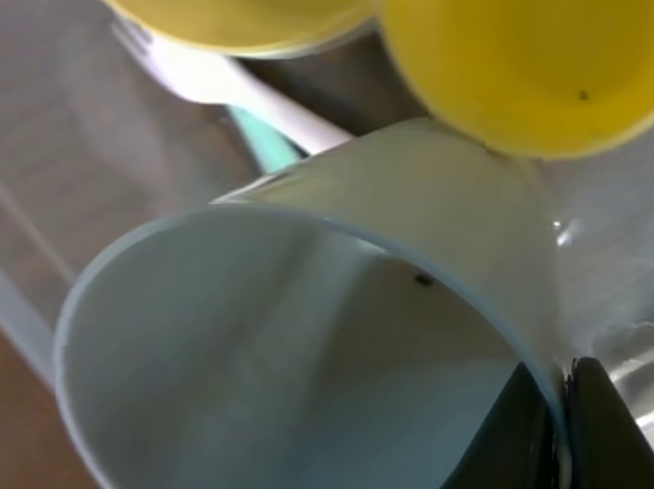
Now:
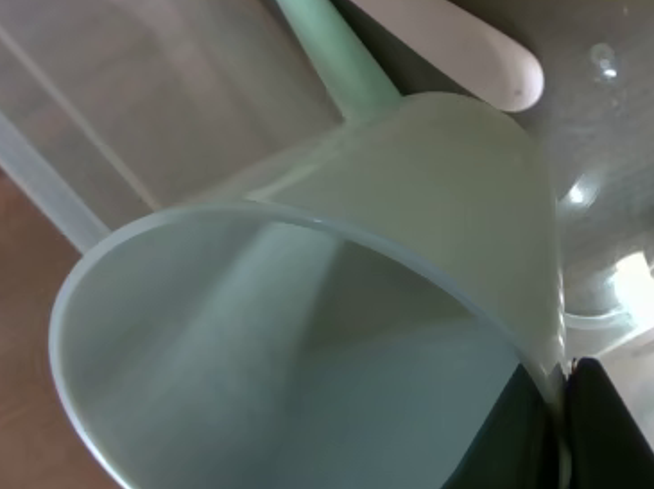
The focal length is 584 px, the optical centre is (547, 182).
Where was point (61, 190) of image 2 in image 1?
[35, 332]
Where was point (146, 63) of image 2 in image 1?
[132, 214]
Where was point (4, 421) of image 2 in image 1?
out of view
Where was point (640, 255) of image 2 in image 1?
hidden
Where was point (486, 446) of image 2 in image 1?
on the gripper
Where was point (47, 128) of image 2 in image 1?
[29, 273]
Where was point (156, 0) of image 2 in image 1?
[148, 160]
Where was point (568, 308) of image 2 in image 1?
hidden
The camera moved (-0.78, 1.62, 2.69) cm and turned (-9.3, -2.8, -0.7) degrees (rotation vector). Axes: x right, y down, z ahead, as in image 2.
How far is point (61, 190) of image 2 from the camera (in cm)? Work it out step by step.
Match in image 1: (35, 332)
Lens distortion: too large to triangulate
Depth by eye ≈ 22.9 cm
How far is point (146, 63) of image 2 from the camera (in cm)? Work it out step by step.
Match in image 1: (132, 214)
Lens distortion: small
With the camera's turn undone = (132, 214) rotated by (9.3, 2.8, 0.7) degrees = (172, 115)
Disparity in y = 115 − 63 = 52 px
Pixels from centre = 115 − 182 = -67 px
Depth = (focal length × move down − pixels from centre × move ahead) ÷ disparity = (584 × 1.62 − (-67) × 2.69) ÷ 52 = (946.08 − (-180.23)) ÷ 52 = 1126.31 ÷ 52 = 21.7 cm
